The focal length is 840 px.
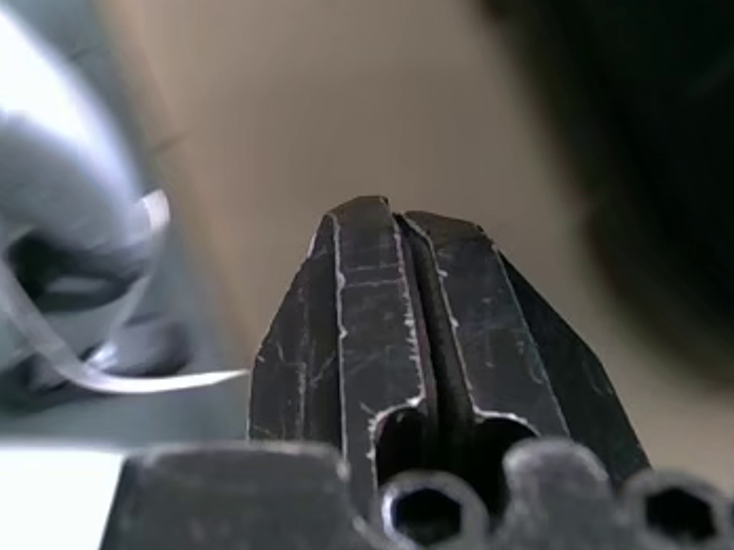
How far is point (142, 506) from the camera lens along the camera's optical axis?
0.051 metres

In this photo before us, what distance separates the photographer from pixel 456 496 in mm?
60

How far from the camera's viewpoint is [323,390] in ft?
0.215

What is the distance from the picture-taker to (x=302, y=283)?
7.7 centimetres

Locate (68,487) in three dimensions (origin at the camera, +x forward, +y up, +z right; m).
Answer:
(0.300, -0.075, -0.106)

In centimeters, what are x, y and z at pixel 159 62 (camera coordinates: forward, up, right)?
(14.0, 3.7, -3.5)

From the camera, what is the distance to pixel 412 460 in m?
0.066

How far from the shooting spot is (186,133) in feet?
0.453

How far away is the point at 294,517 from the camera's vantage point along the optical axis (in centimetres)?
5.1

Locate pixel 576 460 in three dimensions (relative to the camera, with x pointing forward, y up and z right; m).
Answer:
(0.056, -0.012, 0.014)

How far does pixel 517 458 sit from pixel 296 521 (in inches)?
0.60

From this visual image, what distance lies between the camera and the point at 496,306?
0.240 feet

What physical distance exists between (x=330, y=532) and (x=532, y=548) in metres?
0.012

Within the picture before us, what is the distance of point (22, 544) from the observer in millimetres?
273

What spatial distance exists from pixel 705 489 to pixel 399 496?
2.0cm
